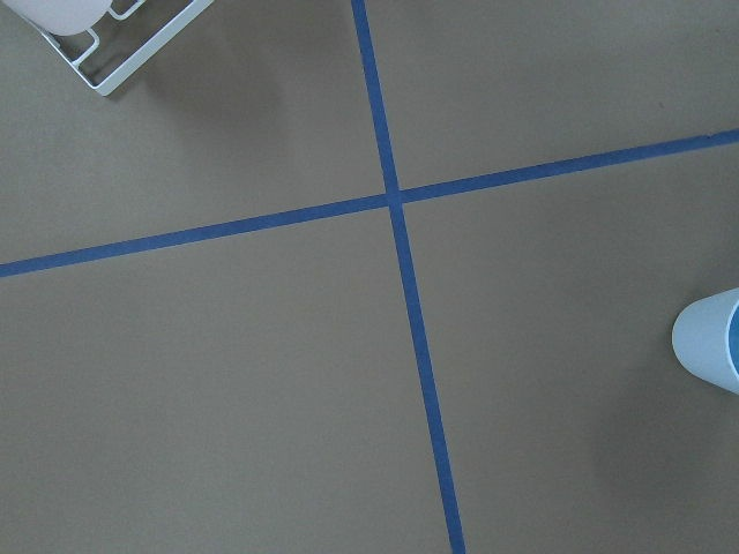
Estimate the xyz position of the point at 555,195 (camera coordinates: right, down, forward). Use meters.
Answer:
(0.135, -0.062, 0.391)

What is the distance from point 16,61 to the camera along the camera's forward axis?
41.7 cm

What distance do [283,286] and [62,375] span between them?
0.583ft

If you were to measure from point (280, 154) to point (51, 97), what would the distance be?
0.185 meters

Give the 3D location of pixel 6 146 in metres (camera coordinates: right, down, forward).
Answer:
(-0.281, -0.104, 0.413)

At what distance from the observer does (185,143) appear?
1.335 feet

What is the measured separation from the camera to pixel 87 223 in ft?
1.333

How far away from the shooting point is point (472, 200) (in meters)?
0.394

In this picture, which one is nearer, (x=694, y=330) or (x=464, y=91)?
(x=694, y=330)

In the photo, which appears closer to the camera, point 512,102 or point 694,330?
point 694,330

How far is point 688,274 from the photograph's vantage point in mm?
384

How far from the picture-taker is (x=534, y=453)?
0.381 meters

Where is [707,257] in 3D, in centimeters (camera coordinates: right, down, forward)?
(24.2, -1.6, 38.4)

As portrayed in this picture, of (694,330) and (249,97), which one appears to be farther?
(249,97)

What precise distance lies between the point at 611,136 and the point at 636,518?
27.3 centimetres

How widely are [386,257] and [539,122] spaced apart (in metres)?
0.151

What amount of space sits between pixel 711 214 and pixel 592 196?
0.085 metres

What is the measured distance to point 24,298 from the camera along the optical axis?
1.328ft

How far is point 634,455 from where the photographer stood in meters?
0.378

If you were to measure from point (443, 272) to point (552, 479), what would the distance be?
0.165 m

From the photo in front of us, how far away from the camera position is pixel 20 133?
16.27 inches
